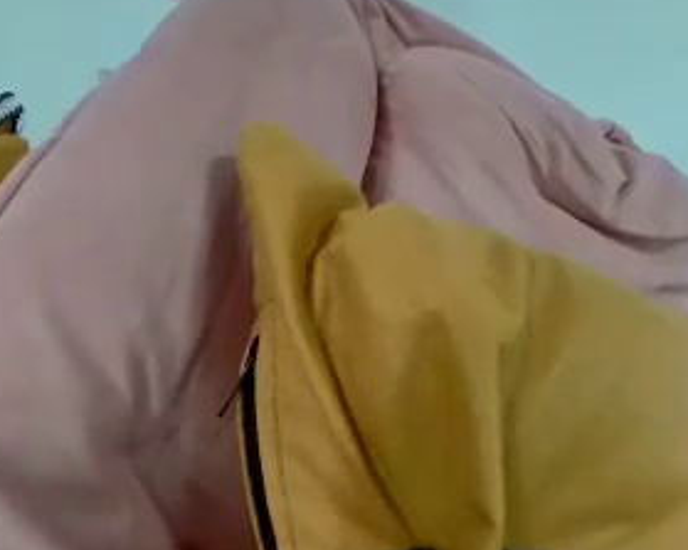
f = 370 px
**From where this photo was taken, how far away is pixel (208,186)?**
~15.5 centimeters

**Distance from camera to pixel (200,188): does it exceed 38 centimeters?**
Nope

**Give the depth of pixel (681,183) relative to the camera.**
~24.6 centimeters

**Could you estimate how far pixel (528,38) is from the camera?**
~74.1 centimeters

**In this image, which is closer: pixel (129,477) or pixel (553,213)?**
Pixel (129,477)

**What's the camera's distance to pixel (282,422)?**
~11.1 centimeters

**Tell me the distance between pixel (282,422) and pixel (553,213).**
~22.4 centimeters

**Tell me how far it is between pixel (129,477) and pixel (681,183).**
~42.0 centimeters

